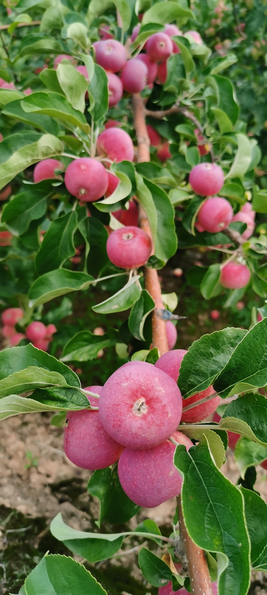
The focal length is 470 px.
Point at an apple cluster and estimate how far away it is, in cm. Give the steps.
Pixel: (137, 428)
Opposite edges: (119, 480), (180, 349)
Size in pixels = √((180 - 119)² + (480 - 349)²) = 145 px
Actual size ≈ 7.8 cm
Depth = focal length · actual size / size in pixels = 470 · 7.8 / 145 = 25.3 cm
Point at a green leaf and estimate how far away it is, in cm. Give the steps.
Pixel: (163, 224)
Opposite edges: (155, 184), (168, 259)
Size in pixels = √((168 - 155)² + (259 - 184)²) = 76 px
Actual size ≈ 6.6 cm
Depth = focal length · actual size / size in pixels = 470 · 6.6 / 76 = 40.8 cm
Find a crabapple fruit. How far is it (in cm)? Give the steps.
Pixel: (140, 405)
Opposite edges: (132, 364), (149, 448)
Size in pixels = √((149 - 132)² + (448 - 364)²) = 86 px
Actual size ≈ 4.5 cm
Depth = focal length · actual size / size in pixels = 470 · 4.5 / 86 = 24.6 cm
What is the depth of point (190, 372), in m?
0.27
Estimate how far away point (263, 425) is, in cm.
25.2
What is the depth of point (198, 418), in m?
0.29
